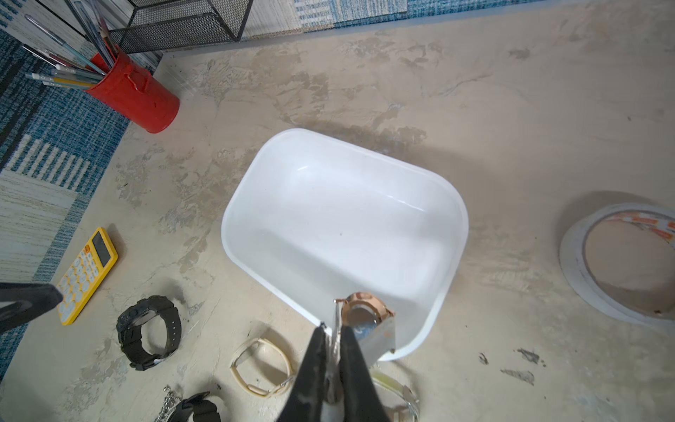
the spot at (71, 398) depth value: 35.6 cm
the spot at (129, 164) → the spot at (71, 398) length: 37.9 cm
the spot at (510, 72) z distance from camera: 30.1 cm
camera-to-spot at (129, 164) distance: 49.2 cm
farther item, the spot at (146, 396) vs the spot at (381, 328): The spot at (146, 396)
